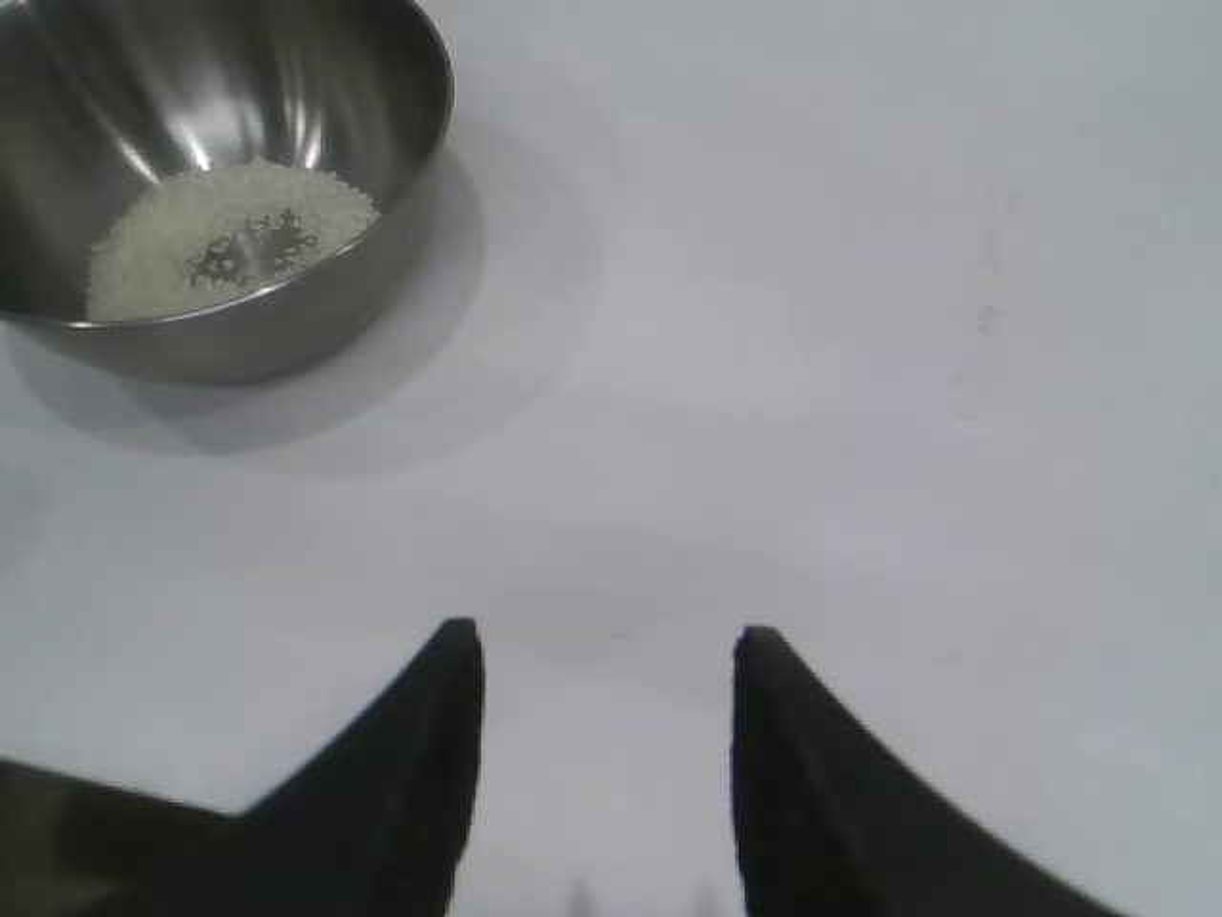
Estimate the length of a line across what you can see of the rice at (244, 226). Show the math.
Actual size ≈ 11.6 cm
Edges: (89, 273), (361, 191)
Size in pixels = √((361 - 89)² + (273 - 191)²) = 284 px
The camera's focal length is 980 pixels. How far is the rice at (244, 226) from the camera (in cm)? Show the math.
Distance = focal length · actual size / size in pixels = 980 · 11.6 / 284 = 40.0 cm
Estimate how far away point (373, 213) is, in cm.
42.9
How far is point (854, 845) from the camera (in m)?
0.076
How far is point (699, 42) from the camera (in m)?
0.503
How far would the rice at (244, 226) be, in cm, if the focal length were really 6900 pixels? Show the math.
Distance = focal length · actual size / size in pixels = 6900 · 11.6 / 284 = 281.8 cm
